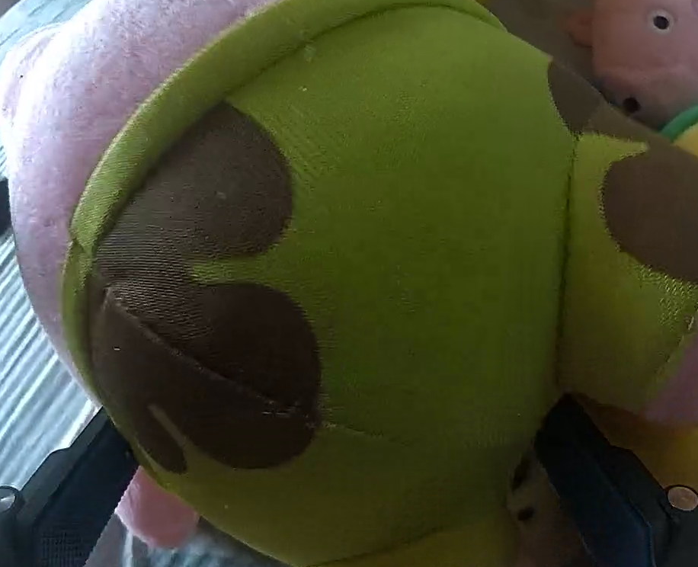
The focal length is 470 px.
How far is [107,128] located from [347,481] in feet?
0.214

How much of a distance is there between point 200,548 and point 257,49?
0.169 m

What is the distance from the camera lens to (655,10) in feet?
0.506

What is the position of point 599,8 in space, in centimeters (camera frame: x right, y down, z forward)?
(12.6, -13.5, 18.1)

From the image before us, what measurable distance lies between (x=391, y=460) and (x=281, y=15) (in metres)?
0.067

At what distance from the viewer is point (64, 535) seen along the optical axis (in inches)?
2.61

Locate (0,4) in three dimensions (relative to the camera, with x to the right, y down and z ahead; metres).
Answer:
(-0.965, -0.756, 0.855)

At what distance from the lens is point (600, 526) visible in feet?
0.247

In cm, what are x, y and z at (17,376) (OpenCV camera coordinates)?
(-16.7, 4.9, 19.1)

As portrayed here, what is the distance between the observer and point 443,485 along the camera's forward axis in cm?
7.1

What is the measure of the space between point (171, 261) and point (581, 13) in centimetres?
24.4

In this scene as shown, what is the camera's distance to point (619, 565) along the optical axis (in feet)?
0.216

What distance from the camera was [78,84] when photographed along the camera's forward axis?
6.5 cm

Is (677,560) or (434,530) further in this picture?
(434,530)

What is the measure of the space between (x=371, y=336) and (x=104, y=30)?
0.069 m

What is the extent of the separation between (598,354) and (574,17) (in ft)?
0.701

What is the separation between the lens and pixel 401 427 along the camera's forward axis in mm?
64

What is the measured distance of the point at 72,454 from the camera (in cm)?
7.8

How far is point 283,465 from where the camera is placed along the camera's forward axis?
0.066m
